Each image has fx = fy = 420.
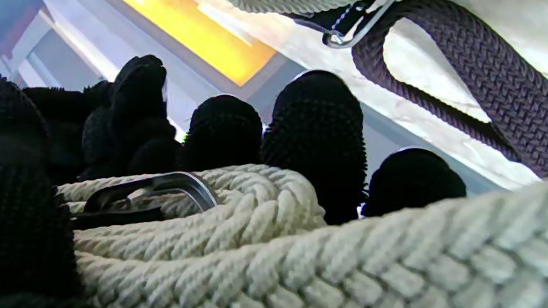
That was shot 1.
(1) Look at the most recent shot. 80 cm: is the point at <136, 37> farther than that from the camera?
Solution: no
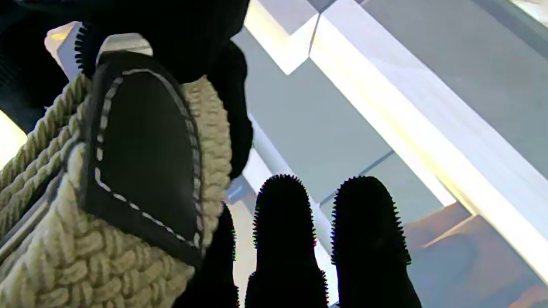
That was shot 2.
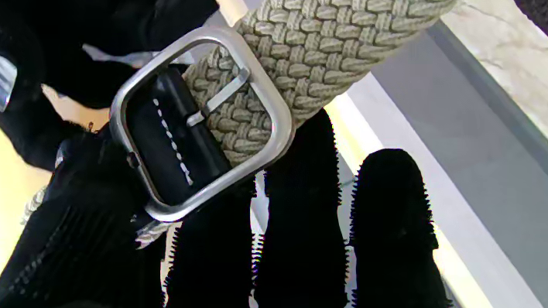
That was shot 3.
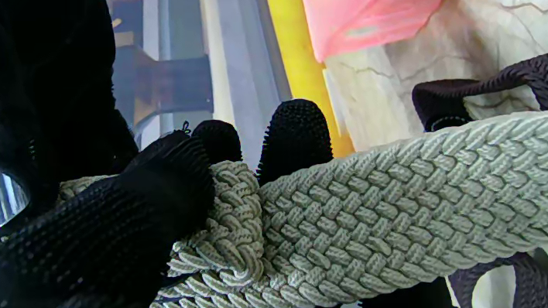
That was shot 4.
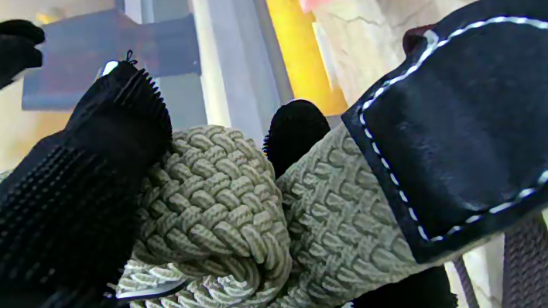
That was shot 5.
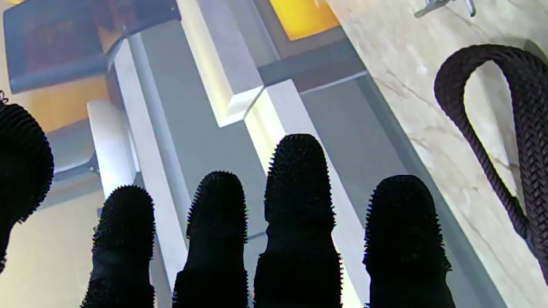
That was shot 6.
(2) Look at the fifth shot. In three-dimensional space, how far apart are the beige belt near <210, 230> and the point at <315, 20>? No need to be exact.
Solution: 59 cm
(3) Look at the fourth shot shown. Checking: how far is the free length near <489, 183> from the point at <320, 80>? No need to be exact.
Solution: 55 cm
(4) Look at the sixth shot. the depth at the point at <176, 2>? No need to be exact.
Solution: 56 cm
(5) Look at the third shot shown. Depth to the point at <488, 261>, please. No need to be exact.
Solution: 39 cm
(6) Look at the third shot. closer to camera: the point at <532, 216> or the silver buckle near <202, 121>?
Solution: the silver buckle near <202, 121>
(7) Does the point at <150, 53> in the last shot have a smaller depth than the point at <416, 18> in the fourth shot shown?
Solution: no
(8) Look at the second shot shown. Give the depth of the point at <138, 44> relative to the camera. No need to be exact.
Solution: 9 cm
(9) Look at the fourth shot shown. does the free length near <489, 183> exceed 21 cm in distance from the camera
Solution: no
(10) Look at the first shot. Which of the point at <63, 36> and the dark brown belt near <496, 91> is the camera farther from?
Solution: the point at <63, 36>
